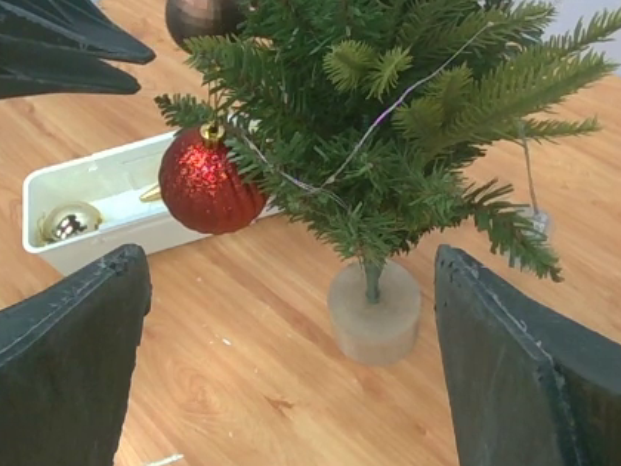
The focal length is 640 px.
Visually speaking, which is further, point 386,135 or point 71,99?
point 71,99

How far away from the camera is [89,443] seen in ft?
0.378

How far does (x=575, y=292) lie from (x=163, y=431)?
36.2 centimetres

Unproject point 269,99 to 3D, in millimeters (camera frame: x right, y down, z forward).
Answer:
(-18, -61, 286)

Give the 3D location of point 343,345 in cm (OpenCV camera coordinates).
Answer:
(2.7, 9.0, 52.0)

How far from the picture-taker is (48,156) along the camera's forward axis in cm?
70.8

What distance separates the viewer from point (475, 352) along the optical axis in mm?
110

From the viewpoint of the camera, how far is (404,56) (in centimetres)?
22.6

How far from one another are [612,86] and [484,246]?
0.257m

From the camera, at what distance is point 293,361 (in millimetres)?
539

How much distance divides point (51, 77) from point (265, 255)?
31.6 cm

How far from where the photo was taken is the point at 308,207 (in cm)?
27.9

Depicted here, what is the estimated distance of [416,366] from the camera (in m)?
0.525

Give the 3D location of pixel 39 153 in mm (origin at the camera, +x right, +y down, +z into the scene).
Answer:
(-307, -91, 711)

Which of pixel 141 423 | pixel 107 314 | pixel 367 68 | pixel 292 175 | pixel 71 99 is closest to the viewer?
pixel 107 314

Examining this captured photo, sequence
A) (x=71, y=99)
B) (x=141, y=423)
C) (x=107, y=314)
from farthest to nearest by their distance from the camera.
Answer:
1. (x=71, y=99)
2. (x=141, y=423)
3. (x=107, y=314)

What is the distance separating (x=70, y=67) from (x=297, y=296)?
31.4 centimetres

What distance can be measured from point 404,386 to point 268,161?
301mm

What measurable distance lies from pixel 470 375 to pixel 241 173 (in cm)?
20.3

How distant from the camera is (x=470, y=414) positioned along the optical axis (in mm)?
113

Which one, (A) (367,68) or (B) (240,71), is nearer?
(A) (367,68)

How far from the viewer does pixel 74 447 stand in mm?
108

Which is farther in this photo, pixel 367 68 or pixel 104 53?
pixel 104 53
